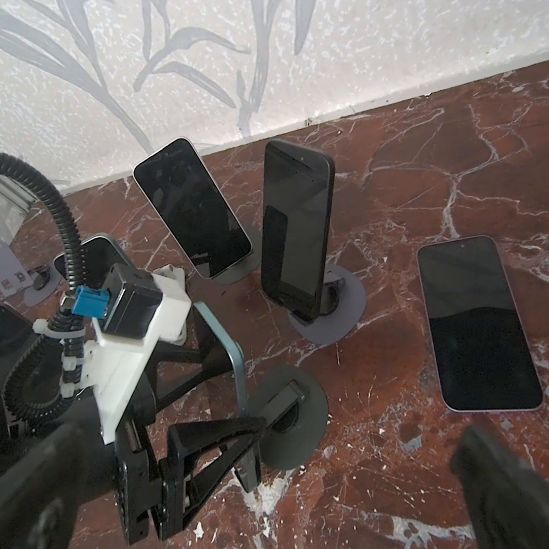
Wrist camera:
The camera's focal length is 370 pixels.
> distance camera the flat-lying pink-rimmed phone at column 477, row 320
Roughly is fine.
Looks like 32 cm.
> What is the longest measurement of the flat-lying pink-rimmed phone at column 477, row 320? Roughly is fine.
14 cm.
